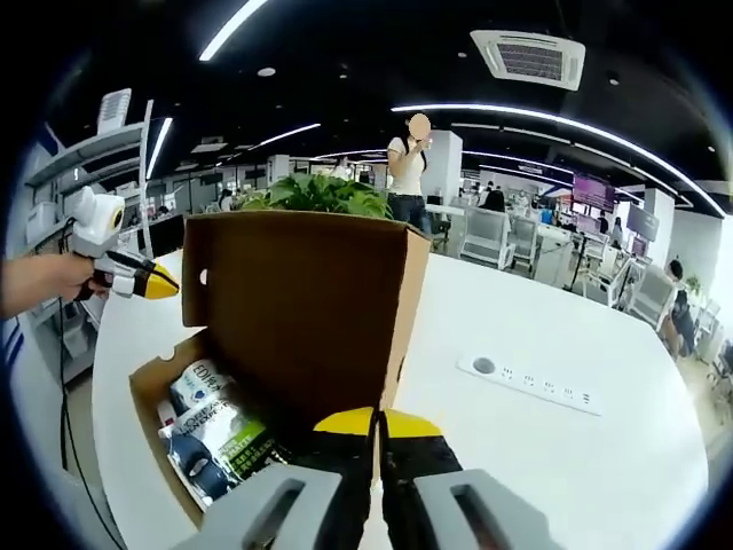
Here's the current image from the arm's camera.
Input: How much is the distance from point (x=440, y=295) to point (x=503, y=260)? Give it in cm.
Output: About 180.5 centimetres, straight-line.
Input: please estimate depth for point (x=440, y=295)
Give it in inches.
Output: Roughly 24.6 inches.
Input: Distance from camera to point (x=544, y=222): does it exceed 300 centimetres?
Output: yes
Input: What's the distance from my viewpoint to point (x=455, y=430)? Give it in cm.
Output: Approximately 26.6 centimetres.
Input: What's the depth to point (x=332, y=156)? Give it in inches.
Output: Looks like 208.6 inches.
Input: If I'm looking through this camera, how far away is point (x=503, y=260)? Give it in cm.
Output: About 206.1 centimetres.
